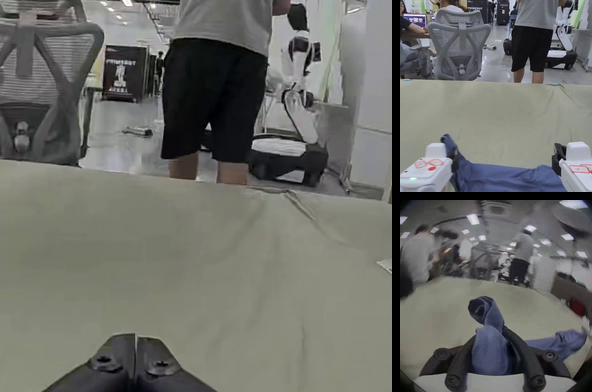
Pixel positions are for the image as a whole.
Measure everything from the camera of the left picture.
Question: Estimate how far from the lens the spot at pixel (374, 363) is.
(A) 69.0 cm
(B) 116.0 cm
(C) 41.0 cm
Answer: (C) 41.0 cm

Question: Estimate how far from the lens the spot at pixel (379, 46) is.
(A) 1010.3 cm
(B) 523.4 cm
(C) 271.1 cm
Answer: (C) 271.1 cm

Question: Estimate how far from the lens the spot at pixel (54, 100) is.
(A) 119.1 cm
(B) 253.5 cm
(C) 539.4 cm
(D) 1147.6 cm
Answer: (A) 119.1 cm

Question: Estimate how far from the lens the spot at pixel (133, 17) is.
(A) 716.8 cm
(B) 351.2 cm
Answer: (A) 716.8 cm

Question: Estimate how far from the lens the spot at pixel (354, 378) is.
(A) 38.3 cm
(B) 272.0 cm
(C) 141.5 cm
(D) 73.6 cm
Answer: (A) 38.3 cm

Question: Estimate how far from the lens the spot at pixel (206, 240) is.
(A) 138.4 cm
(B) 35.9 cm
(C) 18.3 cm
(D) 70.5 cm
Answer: (D) 70.5 cm

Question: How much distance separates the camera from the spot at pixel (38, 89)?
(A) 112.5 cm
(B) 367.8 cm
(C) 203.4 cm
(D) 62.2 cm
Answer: (A) 112.5 cm

